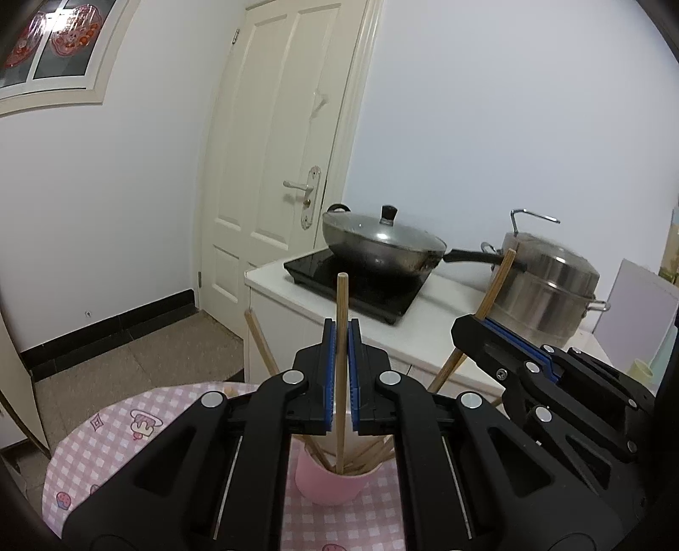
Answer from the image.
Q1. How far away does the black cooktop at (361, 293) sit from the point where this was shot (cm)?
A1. 51.1 cm.

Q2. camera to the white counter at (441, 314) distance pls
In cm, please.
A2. 56.7 cm.

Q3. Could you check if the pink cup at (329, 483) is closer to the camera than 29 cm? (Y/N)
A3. Y.

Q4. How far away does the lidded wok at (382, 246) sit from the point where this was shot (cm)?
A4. 50.8 cm.

